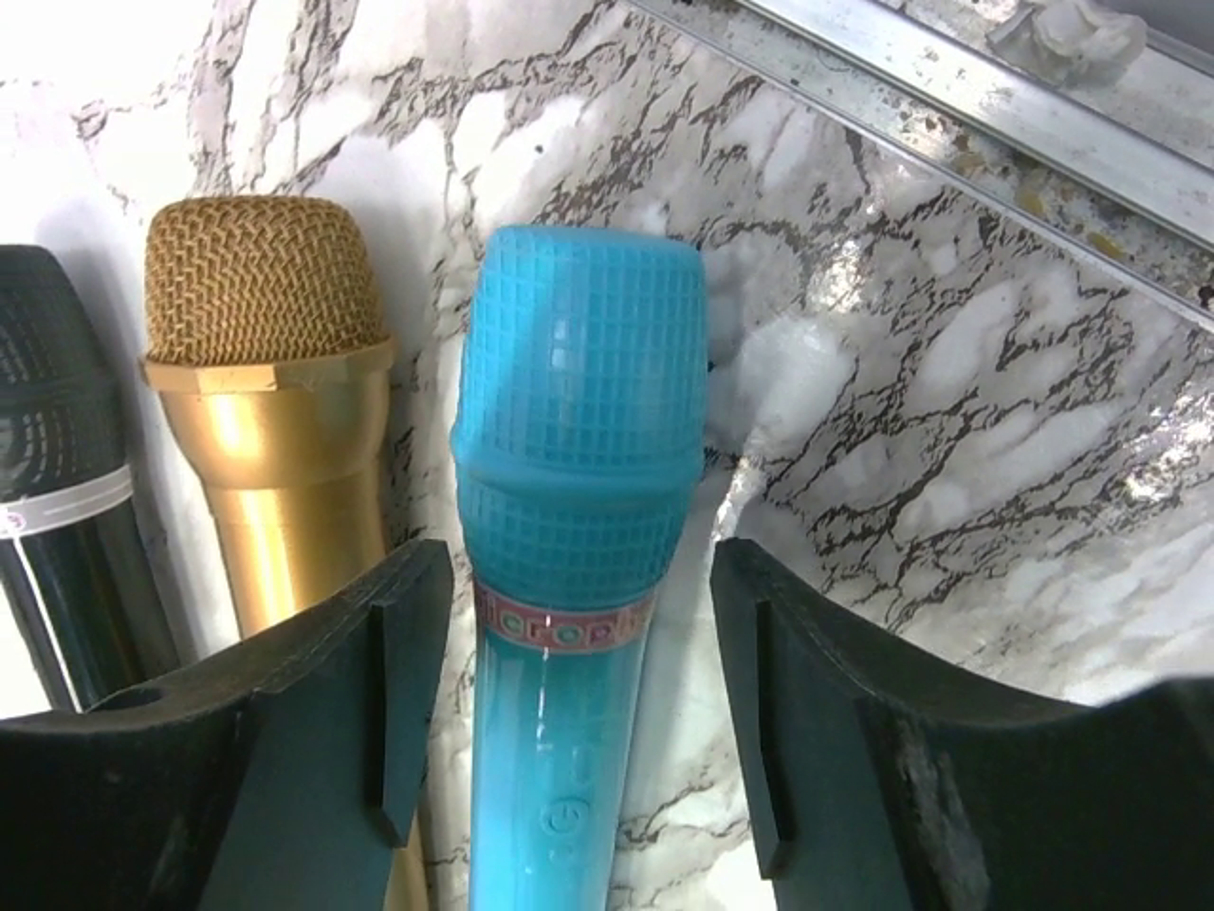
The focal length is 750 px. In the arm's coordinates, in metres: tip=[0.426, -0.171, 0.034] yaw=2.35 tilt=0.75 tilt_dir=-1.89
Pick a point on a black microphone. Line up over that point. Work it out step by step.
Black microphone: at (78, 583)
Where the gripper would land: (581, 558)
Offset right in the image ≈ -0.141 m
Offset up in the image ≈ -0.021 m
Image right, in the arm's axes = (cos(yaw), sin(yaw)) = (cos(2.35), sin(2.35)) = (-0.703, 0.711)
Image up, in the arm's axes = (-sin(yaw), cos(yaw)) = (-0.711, -0.703)
Move = offset right · image right + offset up · image up = -0.141 · (-0.703, 0.711) + (-0.021) · (-0.711, -0.703) = (0.114, -0.085) m
Target = tip + move = (0.426, -0.171) + (0.114, -0.085) = (0.540, -0.256) m
Length of the move = √(0.114² + (-0.085)²) = 0.142 m
Already lined up (within 0.02 m)? 0.142 ≥ 0.02, so no
